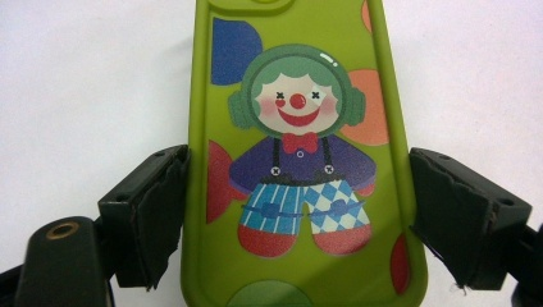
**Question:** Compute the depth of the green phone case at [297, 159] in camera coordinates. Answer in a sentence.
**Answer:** The camera sees the green phone case at [297, 159] at a depth of 0.087 meters.

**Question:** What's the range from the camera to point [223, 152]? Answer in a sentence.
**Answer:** As far as I can tell, point [223, 152] is 0.087 meters from the camera.

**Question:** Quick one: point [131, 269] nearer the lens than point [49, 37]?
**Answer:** yes

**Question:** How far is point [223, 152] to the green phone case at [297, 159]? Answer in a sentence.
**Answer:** A straight line from point [223, 152] to the green phone case at [297, 159] would be 0.023 meters long.

